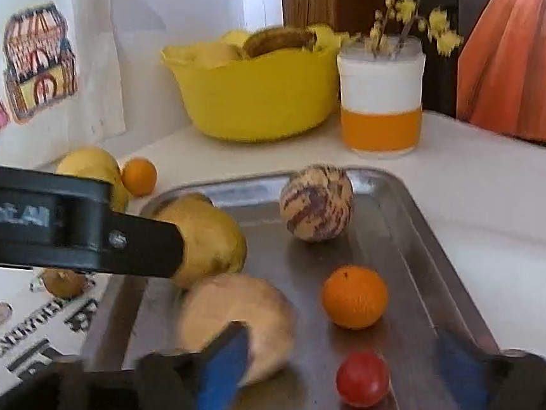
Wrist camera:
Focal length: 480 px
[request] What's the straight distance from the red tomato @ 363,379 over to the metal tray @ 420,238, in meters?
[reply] 0.121 meters or so.
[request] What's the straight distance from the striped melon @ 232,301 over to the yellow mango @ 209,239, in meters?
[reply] 0.072 meters or so.
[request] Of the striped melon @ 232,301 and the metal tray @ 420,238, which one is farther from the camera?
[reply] the metal tray
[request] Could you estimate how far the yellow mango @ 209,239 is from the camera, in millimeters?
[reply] Somewhere near 250 millimeters.
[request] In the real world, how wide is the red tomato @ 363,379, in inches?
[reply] About 0.9 inches.
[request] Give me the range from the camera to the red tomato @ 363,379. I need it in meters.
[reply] It's about 0.195 meters away.
